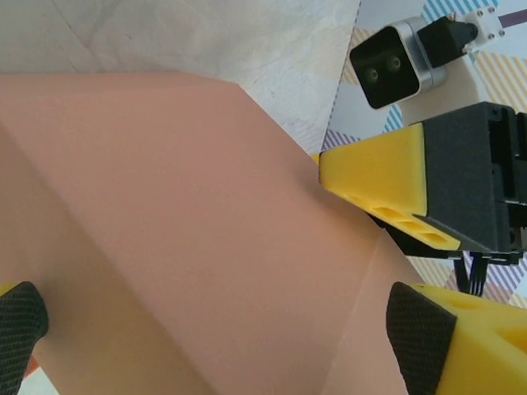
[INFO] offset from gripper axis to the paper box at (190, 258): left: 0.5 centimeters, then up: 0.8 centimeters
[INFO] end effector approach offset of the paper box: 0.7 centimeters
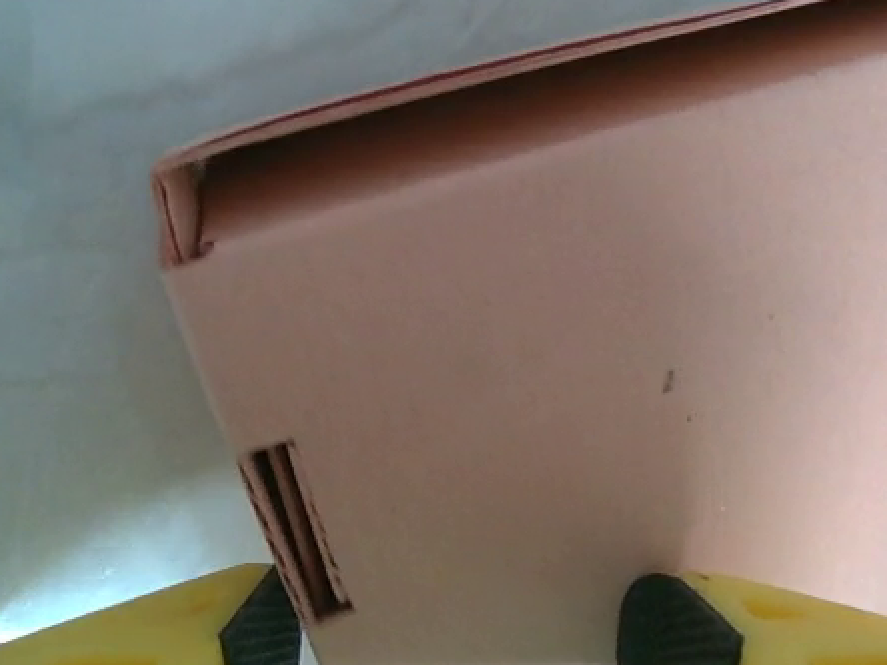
[INFO] offset from gripper axis to the box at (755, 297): right: 3.0 centimeters, then up: 3.6 centimeters
[INFO] end effector approach offset of the box: 1.0 centimeters
